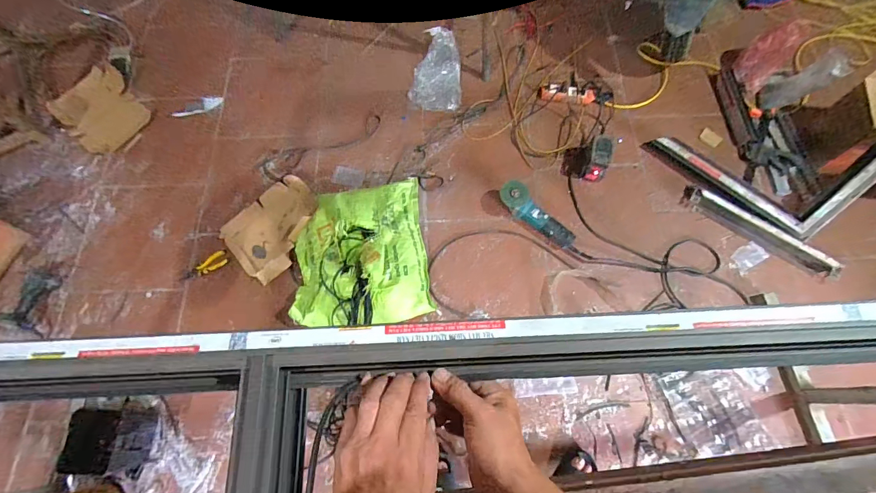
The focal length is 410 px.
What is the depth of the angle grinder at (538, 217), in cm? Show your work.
Opposite edges: (503, 184), (566, 249)
Physical size across the line of sight: about 30.2 cm
Apparent size = sqrt((566 - 503)^2 + (249 - 184)^2) = 91 px
Distance = focal length * physical size / apparent size = 410 * 30.2 / 91 = 136.1 cm
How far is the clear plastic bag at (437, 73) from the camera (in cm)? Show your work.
Opposite edges: (435, 26), (435, 111)
Physical size across the line of sight: about 34.0 cm
Apparent size = 111 - 26 = 85 px
Distance = focal length * physical size / apparent size = 410 * 34.0 / 85 = 164.0 cm
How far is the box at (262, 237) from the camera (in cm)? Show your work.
Opposite edges: (237, 261), (316, 197)
Physical size across the line of sight: about 35.4 cm
Apparent size = sqrt((316 - 237)^2 + (261 - 197)^2) = 102 px
Distance = focal length * physical size / apparent size = 410 * 35.4 / 102 = 142.3 cm
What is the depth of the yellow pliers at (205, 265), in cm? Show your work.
Opposite edges: (183, 279), (227, 251)
Physical size across the line of sight: about 17.7 cm
Apparent size = sqrt((227 - 183)^2 + (279 - 251)^2) = 52 px
Distance = focal length * physical size / apparent size = 410 * 17.7 / 52 = 139.6 cm
